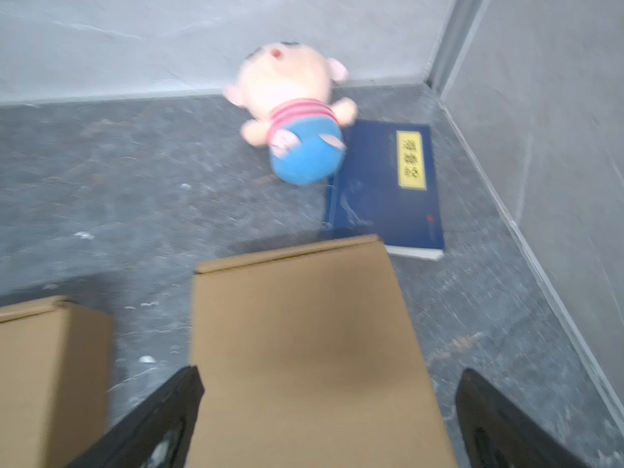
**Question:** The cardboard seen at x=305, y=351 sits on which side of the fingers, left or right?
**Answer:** left

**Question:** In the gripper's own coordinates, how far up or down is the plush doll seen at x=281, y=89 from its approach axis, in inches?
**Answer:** 2.9 in up

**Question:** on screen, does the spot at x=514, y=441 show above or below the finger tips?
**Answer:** below

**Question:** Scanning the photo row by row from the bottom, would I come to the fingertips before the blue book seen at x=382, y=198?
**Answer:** yes

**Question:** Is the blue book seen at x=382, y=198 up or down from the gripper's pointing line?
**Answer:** down

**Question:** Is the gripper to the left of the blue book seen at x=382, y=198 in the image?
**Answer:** yes

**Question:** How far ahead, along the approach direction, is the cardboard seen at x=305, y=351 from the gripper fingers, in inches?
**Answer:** 3.0 in

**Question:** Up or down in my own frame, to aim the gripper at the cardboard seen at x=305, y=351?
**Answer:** down

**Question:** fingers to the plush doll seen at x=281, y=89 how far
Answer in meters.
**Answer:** 0.285 m

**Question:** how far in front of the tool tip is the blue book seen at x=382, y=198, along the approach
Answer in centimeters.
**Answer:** 23.2 cm

